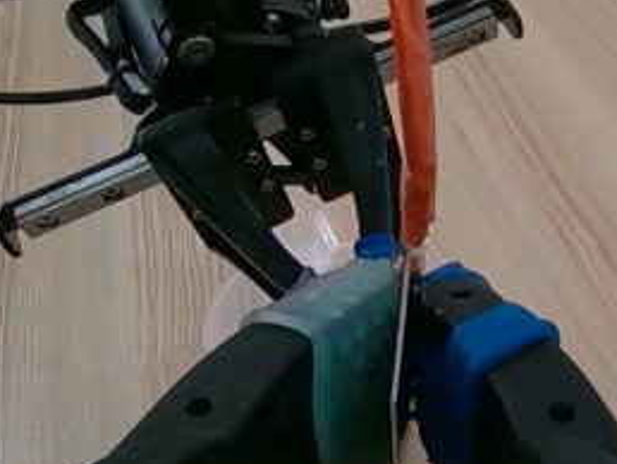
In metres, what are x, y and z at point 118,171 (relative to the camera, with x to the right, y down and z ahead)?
(-0.055, -0.018, 0.299)

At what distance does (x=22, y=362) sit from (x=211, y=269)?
109 mm

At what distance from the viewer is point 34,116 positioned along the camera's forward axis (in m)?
0.714

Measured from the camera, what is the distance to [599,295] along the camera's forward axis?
493 mm

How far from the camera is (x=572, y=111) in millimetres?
641

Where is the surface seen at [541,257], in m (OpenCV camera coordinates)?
(0.133, 0.014, 0.523)

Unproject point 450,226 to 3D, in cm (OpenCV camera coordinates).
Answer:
(8.5, -0.4, 55.6)

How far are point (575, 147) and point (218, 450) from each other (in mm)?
558

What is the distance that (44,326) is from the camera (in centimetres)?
53.5

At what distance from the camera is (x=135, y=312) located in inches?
21.01

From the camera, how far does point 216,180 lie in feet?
0.905

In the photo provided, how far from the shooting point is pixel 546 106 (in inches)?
25.61

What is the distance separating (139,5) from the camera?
29.5cm

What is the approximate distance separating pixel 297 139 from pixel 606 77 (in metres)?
0.441

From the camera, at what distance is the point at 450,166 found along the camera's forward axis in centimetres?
60.4
